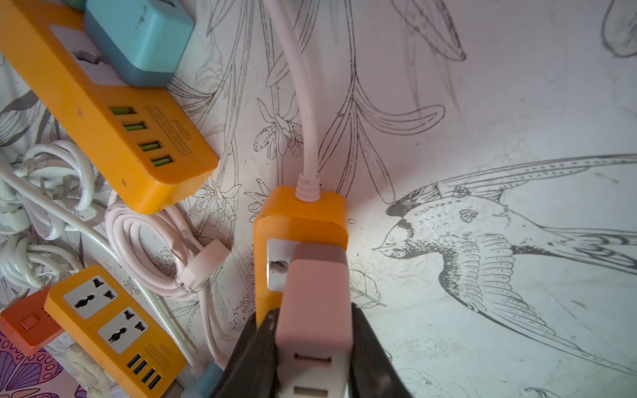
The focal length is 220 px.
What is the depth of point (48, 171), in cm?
19.1
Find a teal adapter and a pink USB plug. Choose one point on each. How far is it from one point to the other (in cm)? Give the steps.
Teal adapter: at (140, 32), depth ≈ 11.2 cm
Pink USB plug: at (315, 335), depth ≈ 7.1 cm
Offset across the image ≈ 14.6 cm
Depth offset = 11.2 − 7.1 = 4.1 cm
Total distance = √(offset across the image² + depth offset²) = √(14.6² + 4.1²) = 15.2 cm
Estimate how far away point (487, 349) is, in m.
0.140
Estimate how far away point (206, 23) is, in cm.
12.7
